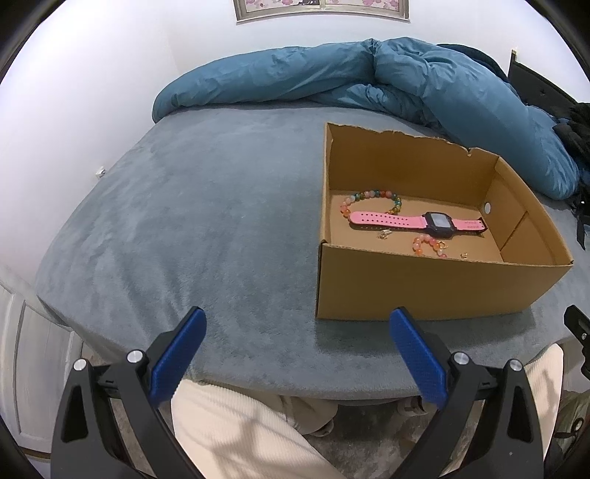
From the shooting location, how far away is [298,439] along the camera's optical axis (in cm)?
21.2

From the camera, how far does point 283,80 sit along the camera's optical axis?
54.7 cm

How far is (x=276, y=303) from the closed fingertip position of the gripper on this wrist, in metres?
0.10

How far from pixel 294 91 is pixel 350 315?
0.67m

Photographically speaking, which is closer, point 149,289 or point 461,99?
point 149,289

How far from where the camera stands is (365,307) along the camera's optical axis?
0.18 m

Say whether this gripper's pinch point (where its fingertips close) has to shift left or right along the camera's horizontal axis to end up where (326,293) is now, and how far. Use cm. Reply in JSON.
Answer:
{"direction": "right", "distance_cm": 2.4}

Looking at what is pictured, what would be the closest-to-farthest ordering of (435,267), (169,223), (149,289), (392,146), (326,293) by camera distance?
1. (435,267)
2. (326,293)
3. (149,289)
4. (392,146)
5. (169,223)

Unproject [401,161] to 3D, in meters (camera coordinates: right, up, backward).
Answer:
(0.153, 0.126, -0.283)

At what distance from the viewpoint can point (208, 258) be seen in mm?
268

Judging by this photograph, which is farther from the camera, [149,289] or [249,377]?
[149,289]

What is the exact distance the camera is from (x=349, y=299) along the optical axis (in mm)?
176

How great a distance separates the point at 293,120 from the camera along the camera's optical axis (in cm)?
54.5

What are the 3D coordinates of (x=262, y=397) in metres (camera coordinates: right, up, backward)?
(-0.041, -0.187, -0.240)

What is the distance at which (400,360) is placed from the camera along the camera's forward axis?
185mm

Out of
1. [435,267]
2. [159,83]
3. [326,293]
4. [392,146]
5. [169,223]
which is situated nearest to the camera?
[435,267]

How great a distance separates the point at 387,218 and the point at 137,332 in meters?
0.34

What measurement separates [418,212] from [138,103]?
6.025 feet

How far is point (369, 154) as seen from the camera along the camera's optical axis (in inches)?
11.28

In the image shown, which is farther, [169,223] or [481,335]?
[169,223]

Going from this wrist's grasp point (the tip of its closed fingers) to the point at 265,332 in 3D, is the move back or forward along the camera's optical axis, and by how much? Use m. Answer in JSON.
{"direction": "forward", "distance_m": 0.084}

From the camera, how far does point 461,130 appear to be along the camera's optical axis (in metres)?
0.39

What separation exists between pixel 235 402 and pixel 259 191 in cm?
29.8

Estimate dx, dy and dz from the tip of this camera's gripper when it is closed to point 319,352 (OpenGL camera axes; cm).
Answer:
(2.3, -6.4, -7.0)

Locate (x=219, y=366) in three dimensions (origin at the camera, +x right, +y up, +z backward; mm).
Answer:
(-76, -118, -198)

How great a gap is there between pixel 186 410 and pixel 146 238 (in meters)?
0.25

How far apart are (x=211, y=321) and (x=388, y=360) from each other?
185mm
